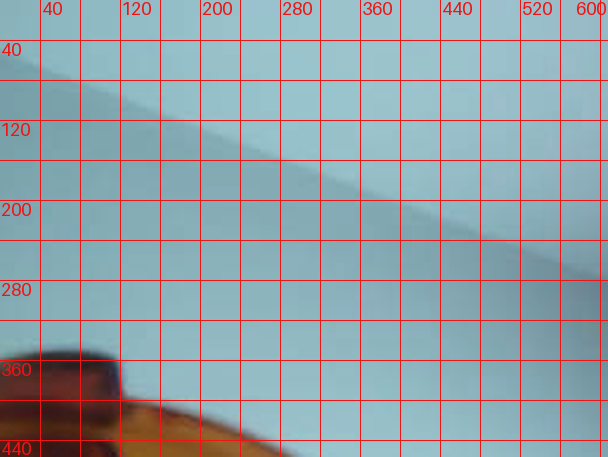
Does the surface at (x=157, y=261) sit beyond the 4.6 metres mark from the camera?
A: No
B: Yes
A
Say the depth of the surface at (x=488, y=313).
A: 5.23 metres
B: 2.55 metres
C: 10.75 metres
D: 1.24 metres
B
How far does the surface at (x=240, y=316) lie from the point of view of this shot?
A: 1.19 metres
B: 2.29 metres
B
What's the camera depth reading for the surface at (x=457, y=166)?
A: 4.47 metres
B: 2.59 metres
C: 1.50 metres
B
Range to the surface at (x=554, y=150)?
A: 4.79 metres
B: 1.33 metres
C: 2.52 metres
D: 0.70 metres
C
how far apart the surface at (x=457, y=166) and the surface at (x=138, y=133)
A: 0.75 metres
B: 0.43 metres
A
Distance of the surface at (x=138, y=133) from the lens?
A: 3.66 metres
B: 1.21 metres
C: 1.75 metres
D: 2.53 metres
D
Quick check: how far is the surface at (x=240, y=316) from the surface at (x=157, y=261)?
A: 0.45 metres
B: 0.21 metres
B
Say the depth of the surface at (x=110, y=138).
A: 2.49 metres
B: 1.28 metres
A
